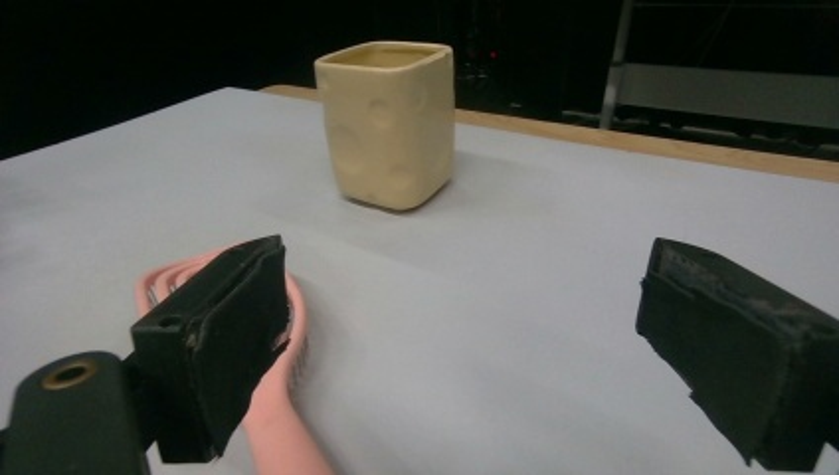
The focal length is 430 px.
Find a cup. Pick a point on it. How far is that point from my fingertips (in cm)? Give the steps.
Where the fingertips would meet: pixel (452, 262), depth: about 11.2 cm
Cup: pixel (386, 80), depth: about 27.7 cm
Forward = object depth - fingertip depth = 27.7 - 11.2 = 16.5 cm
Right of the fingertips: about -2.9 cm
Down from the fingertips: about -10.7 cm
Distance = sqrt(forward^2 + right^2 + down^2) = sqrt(16.5^2 + (-2.9)^2 + (-10.7)^2) = 19.9 cm
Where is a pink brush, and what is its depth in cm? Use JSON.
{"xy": [283, 448], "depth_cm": 15.9}
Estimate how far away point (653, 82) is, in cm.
151.5
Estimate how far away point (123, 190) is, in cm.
40.3
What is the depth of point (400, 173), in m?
0.314
